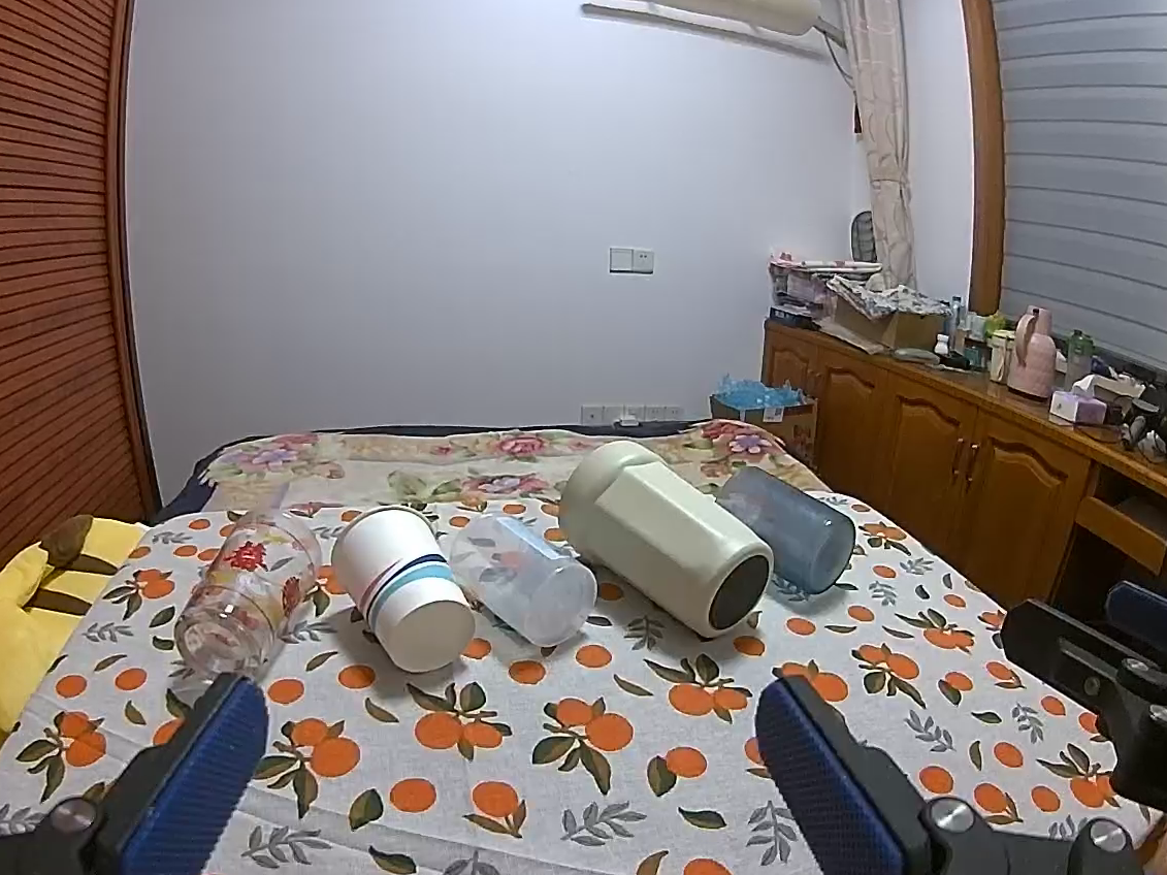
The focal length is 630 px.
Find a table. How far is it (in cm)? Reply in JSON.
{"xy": [499, 862], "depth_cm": 23.2}
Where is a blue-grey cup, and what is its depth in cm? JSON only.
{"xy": [788, 528], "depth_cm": 42.3}
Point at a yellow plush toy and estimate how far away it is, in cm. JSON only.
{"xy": [4, 635], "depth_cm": 43.5}
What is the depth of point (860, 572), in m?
0.459
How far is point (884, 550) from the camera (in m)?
0.493
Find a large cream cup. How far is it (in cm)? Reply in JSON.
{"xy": [665, 537], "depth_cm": 37.8}
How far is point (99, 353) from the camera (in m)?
1.049
